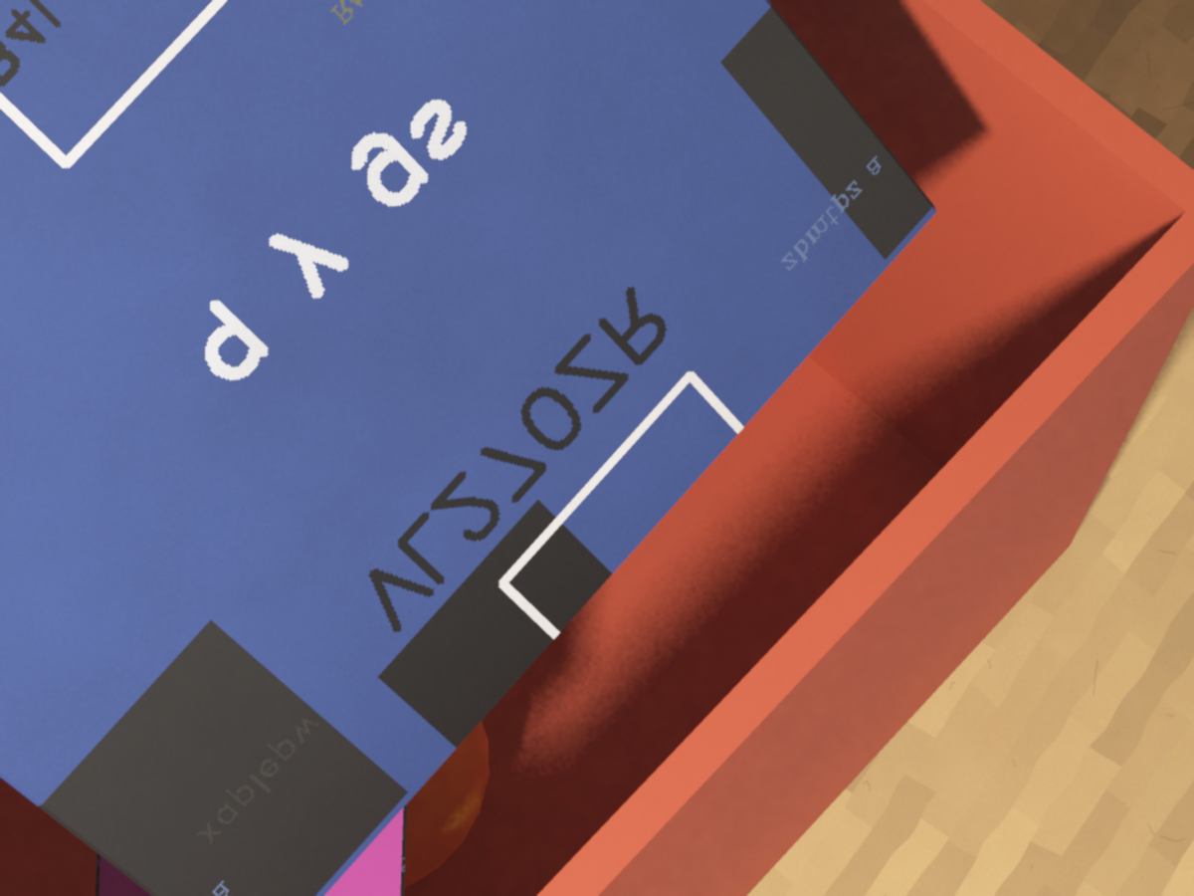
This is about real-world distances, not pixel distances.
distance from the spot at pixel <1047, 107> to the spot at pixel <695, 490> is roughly 225 mm
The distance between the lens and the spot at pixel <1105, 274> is 633 mm.
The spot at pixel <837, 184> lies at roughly 566 mm from the camera.
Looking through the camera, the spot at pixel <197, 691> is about 533 mm away.
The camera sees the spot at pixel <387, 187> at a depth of 521 mm.
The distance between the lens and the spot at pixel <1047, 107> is 596 mm.
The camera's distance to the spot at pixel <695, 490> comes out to 794 mm.
